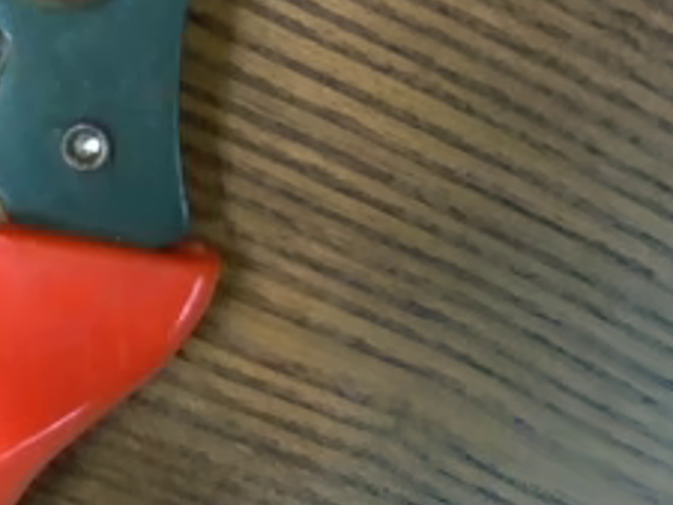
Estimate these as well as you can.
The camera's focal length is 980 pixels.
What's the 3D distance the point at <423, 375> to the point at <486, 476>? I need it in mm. About 15 millimeters.
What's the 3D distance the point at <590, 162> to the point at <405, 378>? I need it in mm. About 30 millimeters.
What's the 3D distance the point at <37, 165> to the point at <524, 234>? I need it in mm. About 51 millimeters.
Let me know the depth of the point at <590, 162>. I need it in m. About 0.105 meters.
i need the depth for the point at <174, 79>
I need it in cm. About 8.3 centimeters.
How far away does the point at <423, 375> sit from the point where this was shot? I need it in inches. About 4.3 inches.
